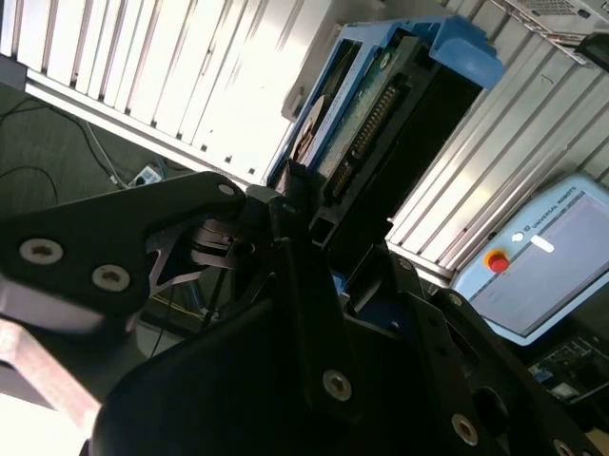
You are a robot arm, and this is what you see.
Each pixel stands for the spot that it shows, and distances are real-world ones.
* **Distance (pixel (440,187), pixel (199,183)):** 21.5 inches
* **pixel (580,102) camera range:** 20.6 inches
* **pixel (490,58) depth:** 4.0 inches
